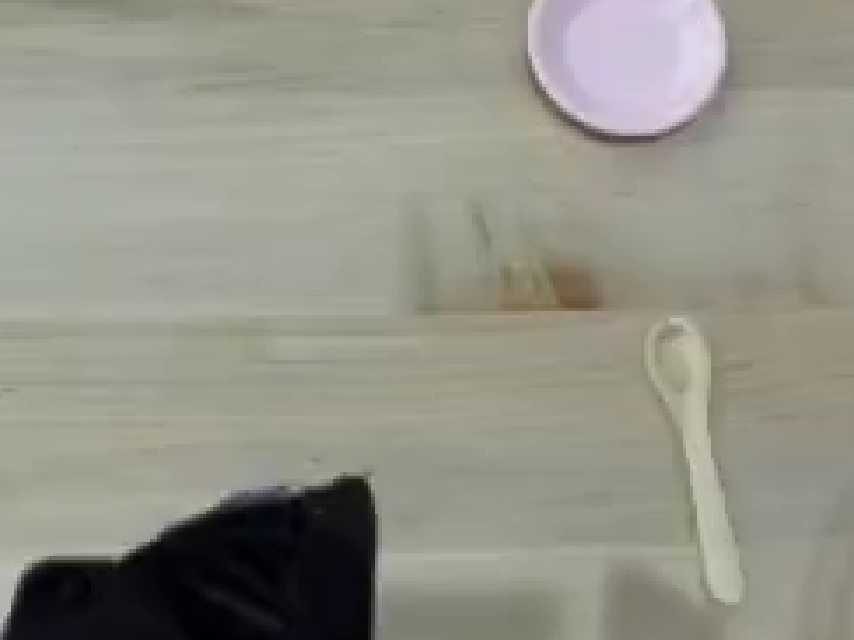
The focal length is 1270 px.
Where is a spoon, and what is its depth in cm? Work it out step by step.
Location: (680, 368)
Edge pixels: (671, 319), (714, 599)
Span in pixels = sqrt((714 - 671)**2 + (599 - 319)**2) = 283 px
True span ~ 10.9 cm
Distance = focal length * true span / span in pixels = 1270 * 10.9 / 283 = 48.9 cm
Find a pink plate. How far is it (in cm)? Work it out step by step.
Location: (624, 26)
Edge pixels: (530, 43), (726, 43)
Span in pixels = 726 - 530 = 196 px
True span ~ 7.8 cm
Distance = focal length * true span / span in pixels = 1270 * 7.8 / 196 = 50.5 cm
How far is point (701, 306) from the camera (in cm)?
50.0
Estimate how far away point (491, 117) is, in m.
0.51
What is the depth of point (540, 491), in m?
0.48
